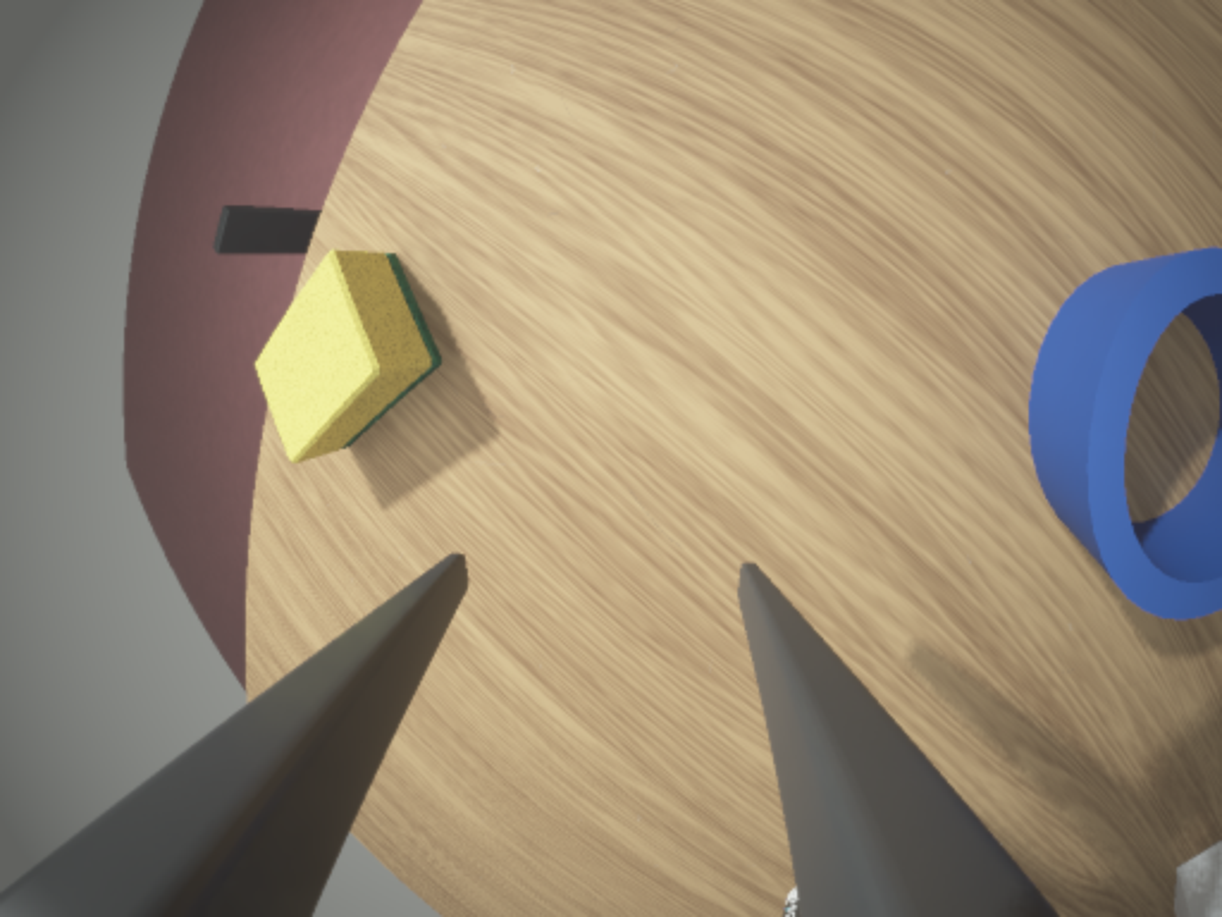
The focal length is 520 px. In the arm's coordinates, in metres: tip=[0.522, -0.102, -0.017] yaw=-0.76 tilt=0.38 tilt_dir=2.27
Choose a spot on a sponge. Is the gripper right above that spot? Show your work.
Sponge: at (344, 352)
Spot straight below the gripper: (688, 490)
Gap right in the image ≈ -0.135 m
Gap up in the image ≈ 0.051 m
Image right, in the arm's axes = (cos(yaw), sin(yaw)) = (cos(-0.76), sin(-0.76)) = (0.725, -0.689)
Image up, in the arm's axes = (-sin(yaw), cos(yaw)) = (0.689, 0.725)
Move = gap right × image right + gap up × image up = -0.135 × (0.725, -0.689) + 0.051 × (0.689, 0.725) = (-0.063, 0.130) m
Goal = tip + move = (0.522, -0.102) + (-0.063, 0.130) = (0.459, 0.028) m
Length of the move = √((-0.063)² + 0.130²) = 0.144 m
Lined up (within 0.02 m)? 0.144 ≥ 0.02, so no
